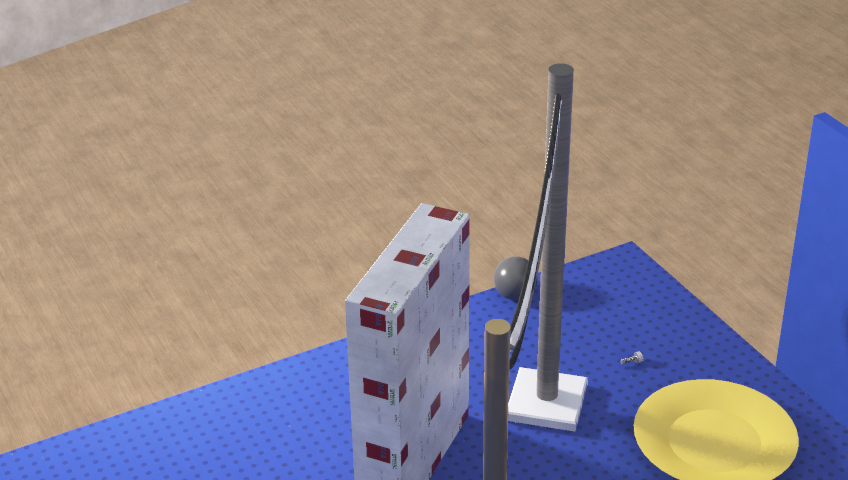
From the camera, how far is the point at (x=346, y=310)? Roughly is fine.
around 153 centimetres
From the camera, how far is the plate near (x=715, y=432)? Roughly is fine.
around 177 centimetres
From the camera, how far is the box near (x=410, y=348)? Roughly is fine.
around 156 centimetres
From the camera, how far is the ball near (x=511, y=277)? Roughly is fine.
around 195 centimetres
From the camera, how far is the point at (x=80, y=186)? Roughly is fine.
around 392 centimetres
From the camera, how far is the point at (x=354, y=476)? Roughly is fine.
around 166 centimetres
